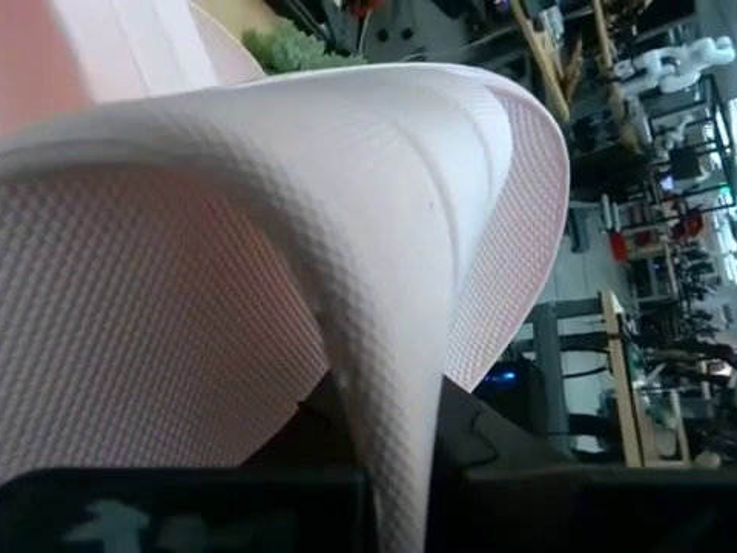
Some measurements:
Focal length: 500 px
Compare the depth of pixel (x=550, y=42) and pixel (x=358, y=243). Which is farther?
pixel (x=550, y=42)
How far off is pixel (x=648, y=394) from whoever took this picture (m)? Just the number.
2.35
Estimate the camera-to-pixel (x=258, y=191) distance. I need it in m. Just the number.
0.06
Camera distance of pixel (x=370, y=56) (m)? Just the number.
2.63
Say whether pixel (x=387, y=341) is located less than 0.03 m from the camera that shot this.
nope
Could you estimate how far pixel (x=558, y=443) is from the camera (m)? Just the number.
2.17
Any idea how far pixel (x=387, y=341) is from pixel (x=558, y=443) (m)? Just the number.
2.36
